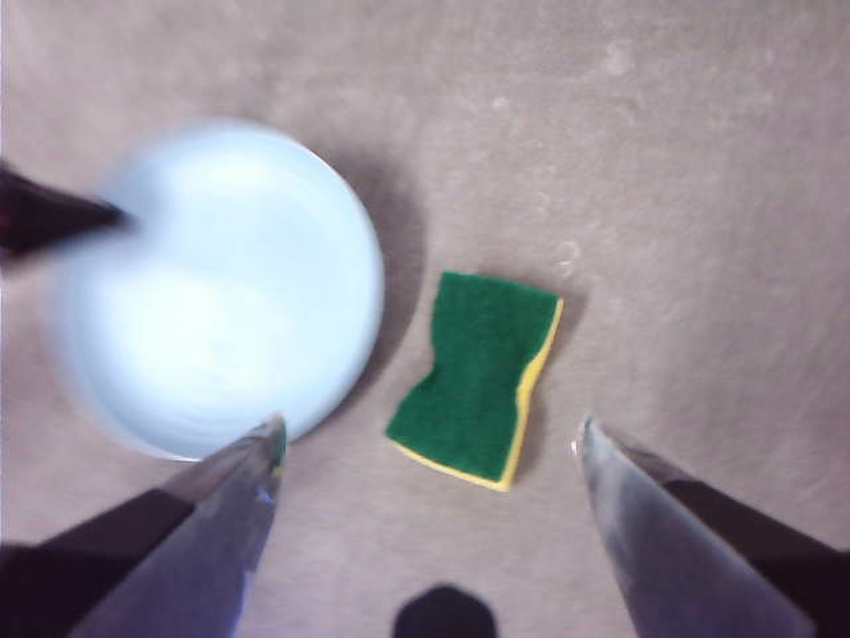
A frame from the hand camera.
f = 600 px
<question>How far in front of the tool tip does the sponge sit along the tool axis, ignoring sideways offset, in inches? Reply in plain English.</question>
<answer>Approx. 6.2 inches.</answer>
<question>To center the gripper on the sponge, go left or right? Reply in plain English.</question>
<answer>I'm going with right.</answer>
